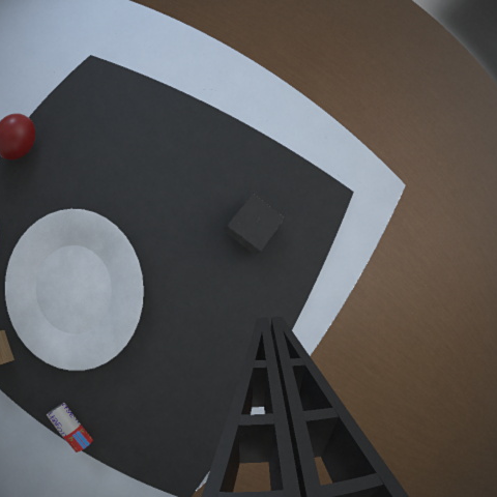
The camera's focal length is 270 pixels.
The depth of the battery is 0.194 m.
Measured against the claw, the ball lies left.
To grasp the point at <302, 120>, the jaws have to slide right.
